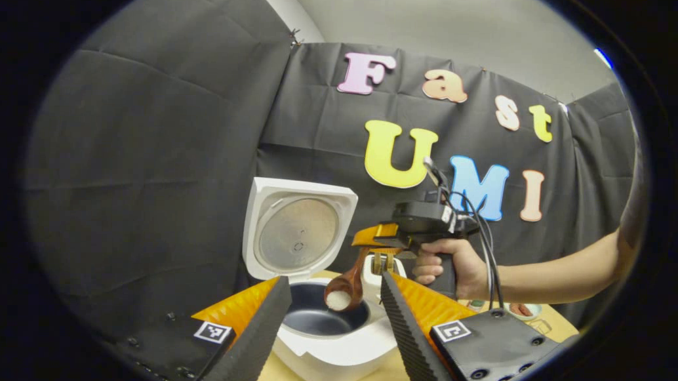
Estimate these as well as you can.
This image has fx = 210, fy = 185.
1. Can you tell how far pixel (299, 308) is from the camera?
about 0.446 m
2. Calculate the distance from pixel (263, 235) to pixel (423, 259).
about 0.285 m
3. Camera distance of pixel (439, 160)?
about 0.928 m
